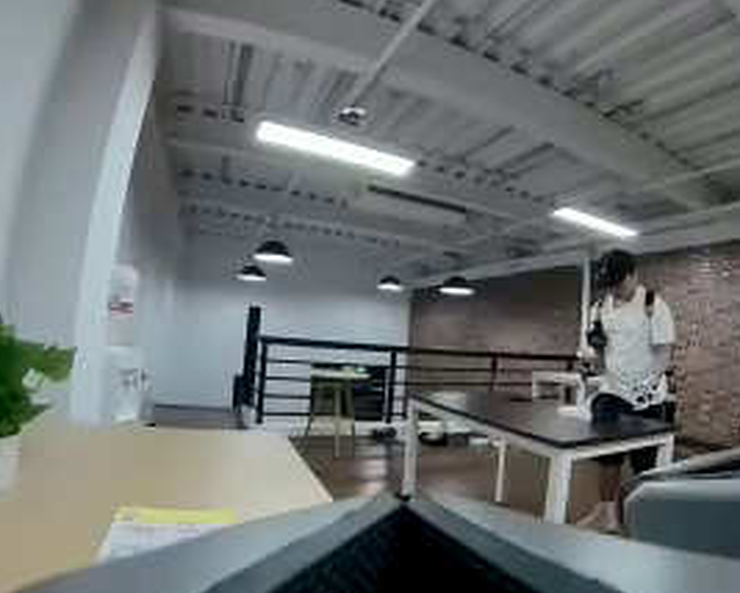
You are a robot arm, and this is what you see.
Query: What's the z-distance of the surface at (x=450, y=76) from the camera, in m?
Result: 2.41 m
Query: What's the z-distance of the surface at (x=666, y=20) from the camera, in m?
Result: 1.88 m
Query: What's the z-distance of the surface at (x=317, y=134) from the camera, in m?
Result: 2.81 m
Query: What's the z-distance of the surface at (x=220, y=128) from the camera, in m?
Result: 3.80 m
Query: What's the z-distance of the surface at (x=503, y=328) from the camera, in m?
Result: 5.47 m
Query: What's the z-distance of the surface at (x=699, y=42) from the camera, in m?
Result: 1.96 m
